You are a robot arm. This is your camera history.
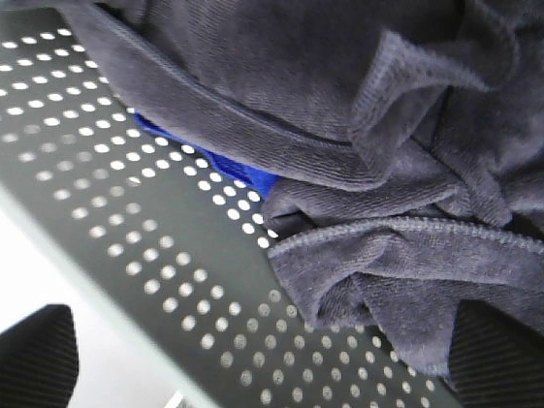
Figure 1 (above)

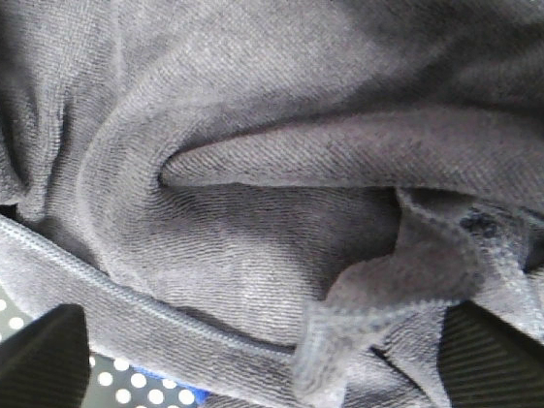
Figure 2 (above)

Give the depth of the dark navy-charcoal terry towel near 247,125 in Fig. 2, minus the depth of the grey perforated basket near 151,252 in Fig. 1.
-4.7 centimeters
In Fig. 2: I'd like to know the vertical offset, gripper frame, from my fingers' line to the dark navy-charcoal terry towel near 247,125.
4.4 centimeters up
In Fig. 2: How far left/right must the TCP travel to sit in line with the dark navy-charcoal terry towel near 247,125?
0.4 centimeters to the left
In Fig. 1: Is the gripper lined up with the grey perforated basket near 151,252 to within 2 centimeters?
no
